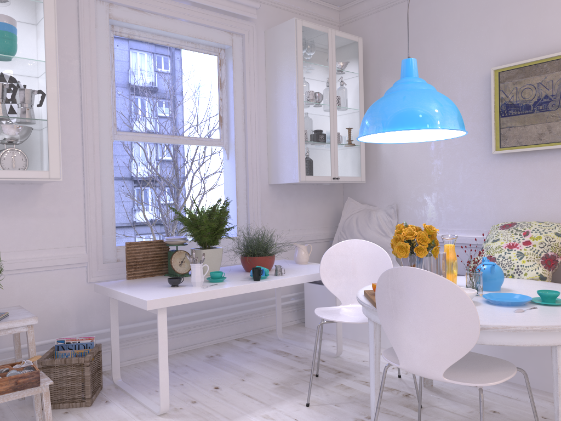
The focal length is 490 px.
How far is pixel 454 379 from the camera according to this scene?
1760 mm

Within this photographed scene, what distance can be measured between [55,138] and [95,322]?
49.5 inches

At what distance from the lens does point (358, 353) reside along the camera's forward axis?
135 inches

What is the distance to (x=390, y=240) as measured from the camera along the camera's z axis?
4302 millimetres

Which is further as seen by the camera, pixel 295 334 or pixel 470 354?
pixel 295 334

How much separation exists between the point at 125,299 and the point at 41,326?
32.2 inches

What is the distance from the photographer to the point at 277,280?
9.60ft

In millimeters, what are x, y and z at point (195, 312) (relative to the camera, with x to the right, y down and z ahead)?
(-640, 767, 3649)

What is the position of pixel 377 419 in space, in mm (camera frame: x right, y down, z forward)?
(395, 853, 1983)

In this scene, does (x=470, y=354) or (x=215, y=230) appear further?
(x=215, y=230)

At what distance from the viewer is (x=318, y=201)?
4.58 meters

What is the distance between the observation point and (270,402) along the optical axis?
264 centimetres

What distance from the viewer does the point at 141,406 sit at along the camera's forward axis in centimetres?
263

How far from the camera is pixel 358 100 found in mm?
4344

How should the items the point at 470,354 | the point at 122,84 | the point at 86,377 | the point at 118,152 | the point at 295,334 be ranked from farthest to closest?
the point at 118,152 → the point at 295,334 → the point at 122,84 → the point at 86,377 → the point at 470,354

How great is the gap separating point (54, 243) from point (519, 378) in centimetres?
292

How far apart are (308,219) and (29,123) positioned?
2528mm

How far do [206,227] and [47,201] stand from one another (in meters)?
1.01

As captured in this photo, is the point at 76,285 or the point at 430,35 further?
the point at 430,35

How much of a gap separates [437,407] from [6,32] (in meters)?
2.98

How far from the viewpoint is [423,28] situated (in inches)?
159

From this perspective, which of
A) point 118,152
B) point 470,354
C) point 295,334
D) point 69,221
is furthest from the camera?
point 118,152

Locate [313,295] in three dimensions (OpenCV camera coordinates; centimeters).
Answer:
(28, 71, 409)
